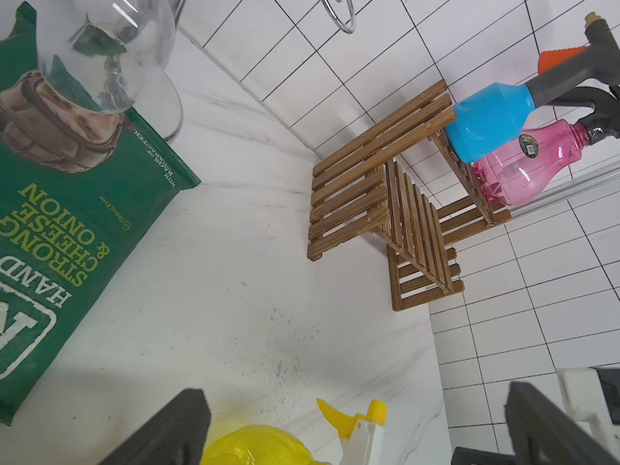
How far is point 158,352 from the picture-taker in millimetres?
322

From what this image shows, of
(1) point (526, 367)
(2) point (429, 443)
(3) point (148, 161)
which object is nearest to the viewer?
(3) point (148, 161)

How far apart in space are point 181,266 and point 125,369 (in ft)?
0.34

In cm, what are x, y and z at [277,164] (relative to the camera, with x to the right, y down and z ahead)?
(-5.3, -11.4, 55.7)

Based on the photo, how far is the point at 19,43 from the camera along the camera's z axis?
0.27m

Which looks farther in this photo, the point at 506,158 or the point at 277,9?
the point at 506,158

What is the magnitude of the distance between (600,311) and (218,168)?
810 mm

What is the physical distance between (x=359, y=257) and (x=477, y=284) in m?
0.39

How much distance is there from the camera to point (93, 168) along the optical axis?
0.28 m

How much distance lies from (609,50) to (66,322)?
2.193 ft

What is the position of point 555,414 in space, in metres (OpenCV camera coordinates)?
(0.063, 0.044, 0.073)

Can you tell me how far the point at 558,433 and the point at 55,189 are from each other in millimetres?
322

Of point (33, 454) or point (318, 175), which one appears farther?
point (318, 175)

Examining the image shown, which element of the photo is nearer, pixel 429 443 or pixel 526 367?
pixel 429 443

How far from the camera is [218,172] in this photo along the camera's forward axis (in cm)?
45.1

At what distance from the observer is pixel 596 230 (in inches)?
26.21

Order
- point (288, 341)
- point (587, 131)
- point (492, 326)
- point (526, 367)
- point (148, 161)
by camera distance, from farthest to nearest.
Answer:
point (492, 326)
point (526, 367)
point (587, 131)
point (288, 341)
point (148, 161)

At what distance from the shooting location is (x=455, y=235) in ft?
2.12

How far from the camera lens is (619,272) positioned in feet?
2.00

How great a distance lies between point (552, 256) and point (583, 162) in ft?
0.75

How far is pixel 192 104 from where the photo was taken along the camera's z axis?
45.8cm

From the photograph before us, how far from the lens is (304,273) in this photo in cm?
51.4

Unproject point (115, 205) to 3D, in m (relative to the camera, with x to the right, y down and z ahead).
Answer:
(-0.169, -0.023, 0.294)
